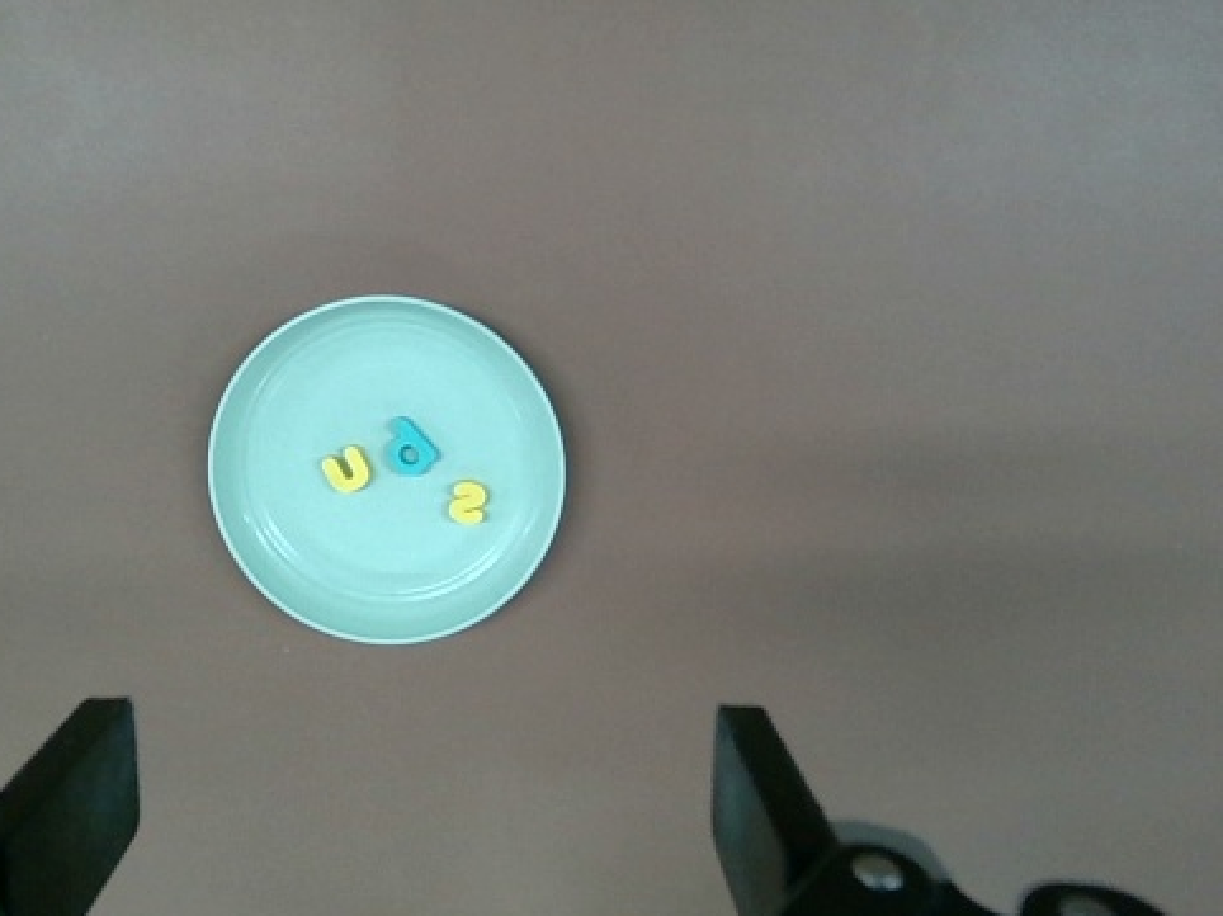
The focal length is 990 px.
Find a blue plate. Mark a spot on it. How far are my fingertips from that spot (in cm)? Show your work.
Where the fingertips would meet: at (434, 727), depth ≈ 16.4 cm
Blue plate: at (386, 562), depth ≈ 57.3 cm
Forward = object depth - fingertip depth = 57.3 - 16.4 = 40.9 cm
Right of the fingertips ≈ -5.4 cm
Down from the fingertips ≈ 5.2 cm
Distance = √(forward² + right² + down²) = √(40.9² + (-5.4)² + 5.2²) = 41.6 cm
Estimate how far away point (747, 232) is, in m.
0.549
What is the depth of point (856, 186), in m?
0.544
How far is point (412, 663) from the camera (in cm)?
58.8
